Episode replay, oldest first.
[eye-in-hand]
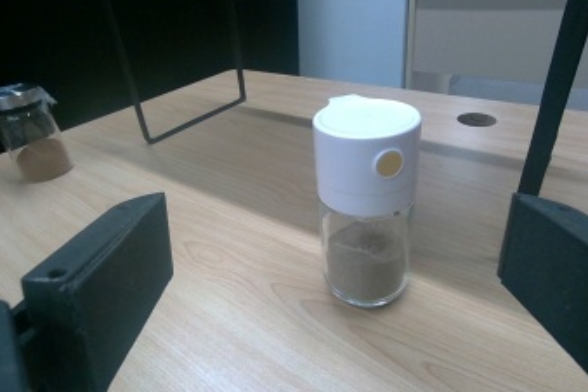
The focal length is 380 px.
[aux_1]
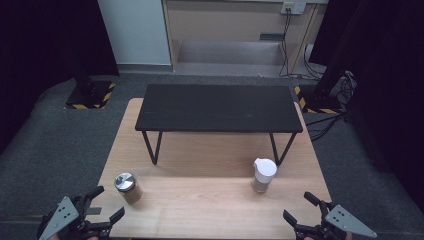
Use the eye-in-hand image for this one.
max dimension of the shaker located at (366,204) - 0.146 metres
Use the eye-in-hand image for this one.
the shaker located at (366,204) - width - 0.057 metres
